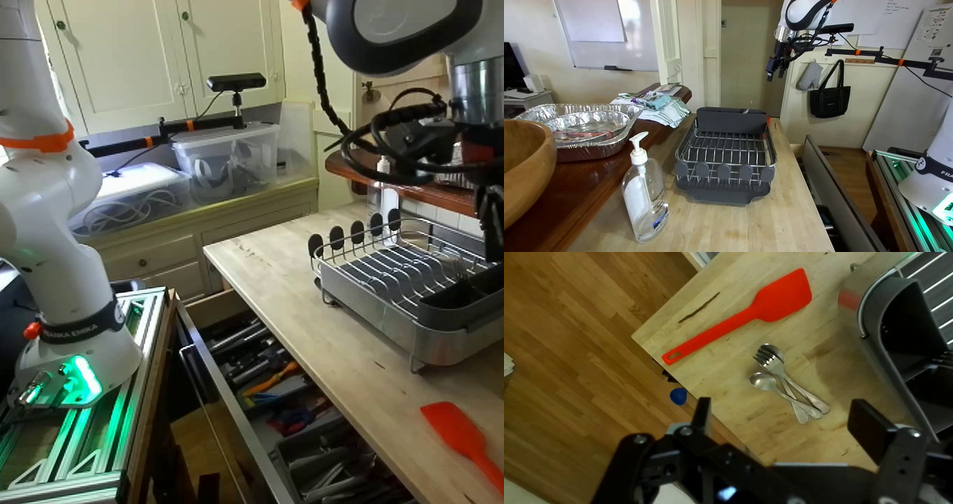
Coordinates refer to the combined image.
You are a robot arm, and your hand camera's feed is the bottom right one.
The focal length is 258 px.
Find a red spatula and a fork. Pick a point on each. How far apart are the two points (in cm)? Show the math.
Red spatula: pixel (780, 298), depth ≈ 38.2 cm
Fork: pixel (773, 364), depth ≈ 43.5 cm
Offset in the image plane ≈ 9.6 cm
Depth offset = 43.5 - 38.2 = 5.3 cm
Straight-line distance = √(offset in the image plane² + depth offset²) = √(9.6² + 5.3²) = 11.0 cm
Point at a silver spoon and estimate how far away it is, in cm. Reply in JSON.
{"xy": [763, 381], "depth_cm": 44.4}
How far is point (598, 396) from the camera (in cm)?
156.6
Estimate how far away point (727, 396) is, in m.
0.48
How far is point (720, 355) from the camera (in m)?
0.44
